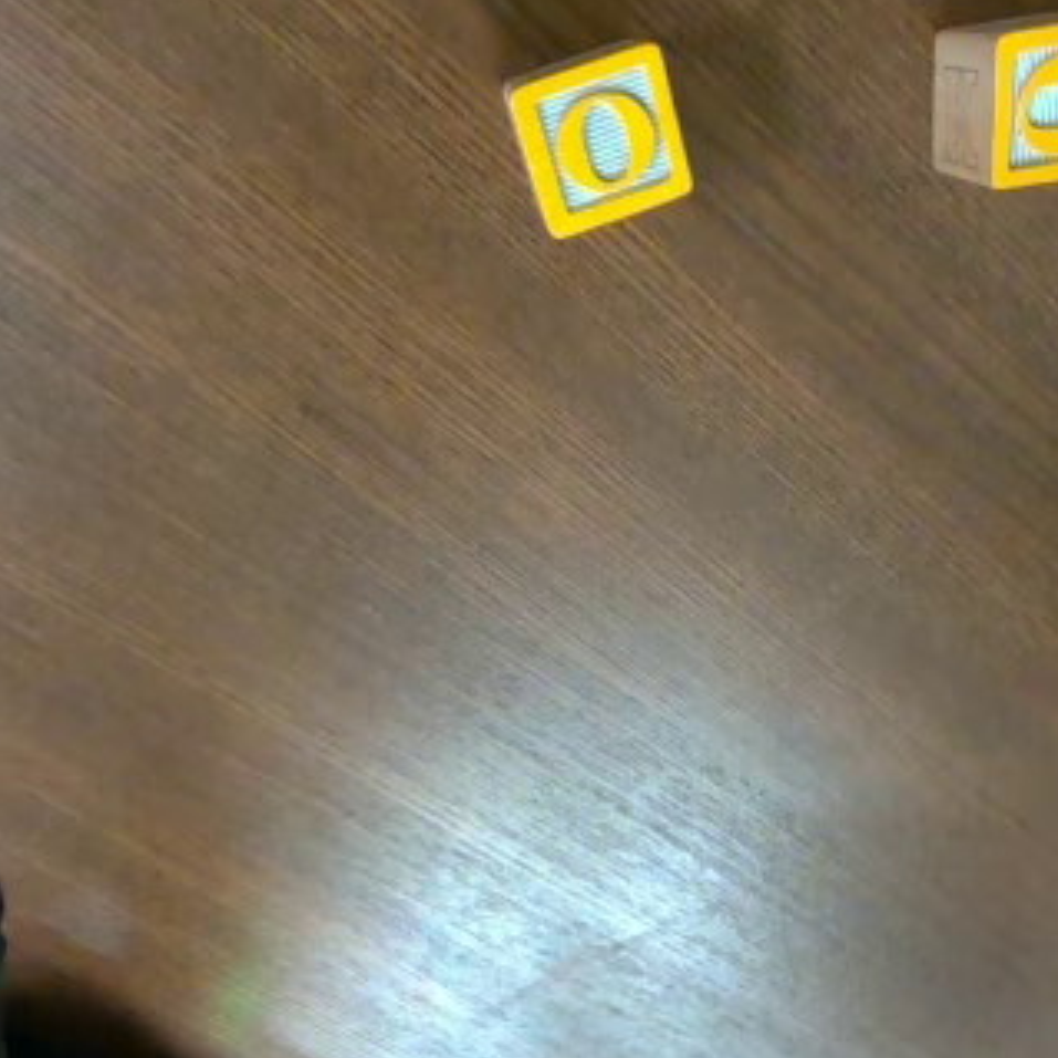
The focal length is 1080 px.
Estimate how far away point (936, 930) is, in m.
0.354
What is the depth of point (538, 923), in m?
0.341
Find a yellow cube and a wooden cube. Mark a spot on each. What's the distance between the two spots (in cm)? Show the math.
Yellow cube: pixel (598, 127), depth ≈ 21.1 cm
Wooden cube: pixel (1039, 77), depth ≈ 21.2 cm
Difference across the image ≈ 8.8 cm
Depth difference = 21.2 - 21.1 = 0.1 cm
Distance = √(difference across the image² + depth difference²) = √(8.8² + 0.1²) = 8.8 cm
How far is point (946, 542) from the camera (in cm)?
29.1
